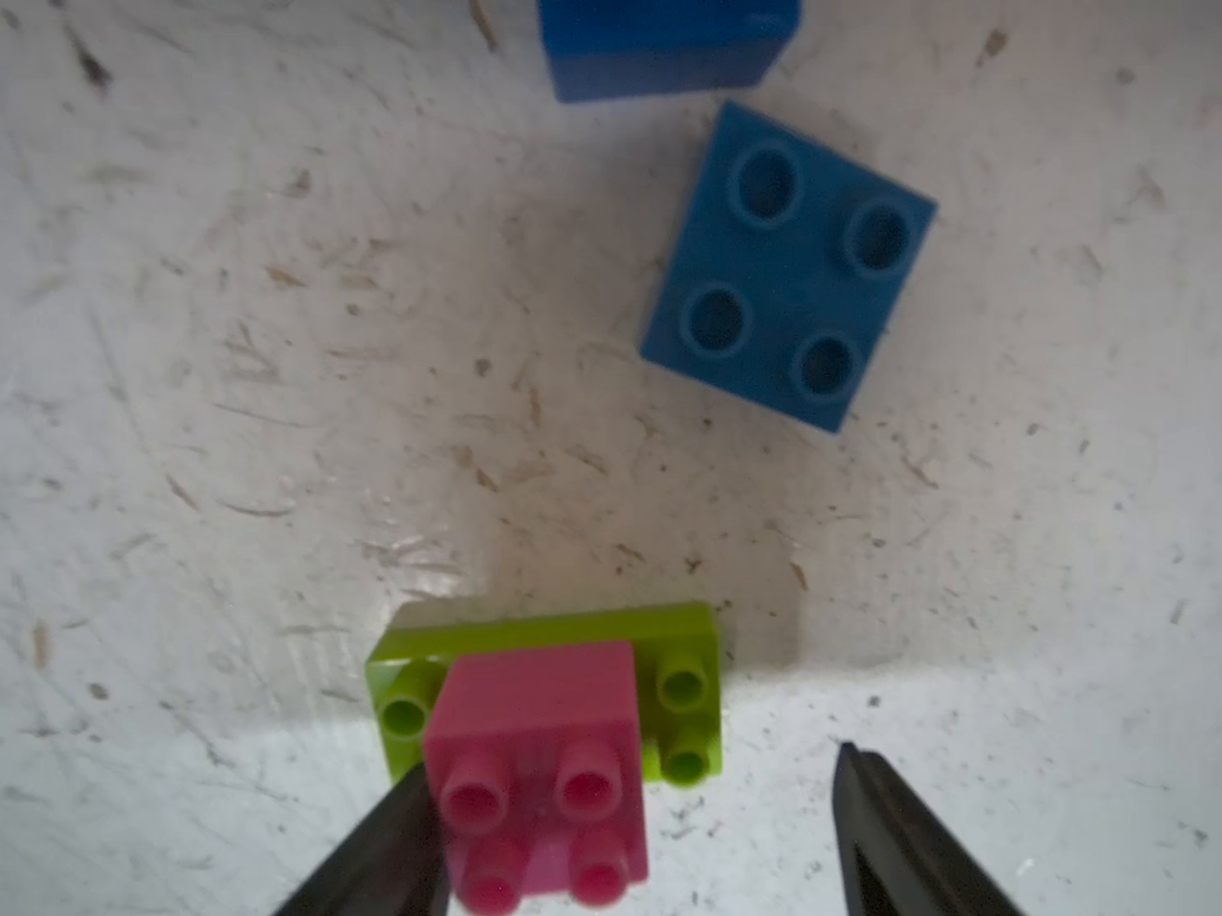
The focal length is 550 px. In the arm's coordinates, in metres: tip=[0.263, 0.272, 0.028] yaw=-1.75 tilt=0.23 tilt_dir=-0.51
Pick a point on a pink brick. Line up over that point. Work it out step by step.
Pink brick: pixel (538, 732)
Spot straight below the gripper: (642, 794)
Error right in the picture ≈ -0.016 m
Error up in the picture ≈ 0.020 m
Picture right, in the arm's axes = (cos(yaw), sin(yaw)) = (cos(-1.75), sin(-1.75)) = (-0.178, -0.984)
Picture up, in the arm's axes = (-sin(yaw), cos(yaw)) = (0.984, -0.178)
Move = error right × picture right + error up × picture up = -0.016 × (-0.178, -0.984) + 0.020 × (0.984, -0.178) = (0.023, 0.012) m
New position = tip + move = (0.263, 0.272) + (0.023, 0.012) = (0.286, 0.284) m
Distance to move = √(0.023² + 0.012²) = 0.026 m
Lined up to begin with (within 0.02 m)? 0.026 ≥ 0.02, so no
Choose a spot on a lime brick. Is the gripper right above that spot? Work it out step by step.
Lime brick: pixel (683, 637)
Spot straight below the gripper: (642, 794)
Error right in the picture ≈ 0.008 m
Error up in the picture ≈ 0.023 m
Picture right, in the arm's axes = (cos(yaw), sin(yaw)) = (cos(-1.75), sin(-1.75)) = (-0.178, -0.984)
Picture up, in the arm's axes = (-sin(yaw), cos(yaw)) = (0.984, -0.178)
Move = error right × picture right + error up × picture up = 0.008 × (-0.178, -0.984) + 0.023 × (0.984, -0.178) = (0.021, -0.012) m
New position = tip + move = (0.263, 0.272) + (0.021, -0.012) = (0.284, 0.260) m
Distance to move = √(0.021² + (-0.012)²) = 0.024 m
Lined up (within 0.02 m)? 0.024 ≥ 0.02, so no
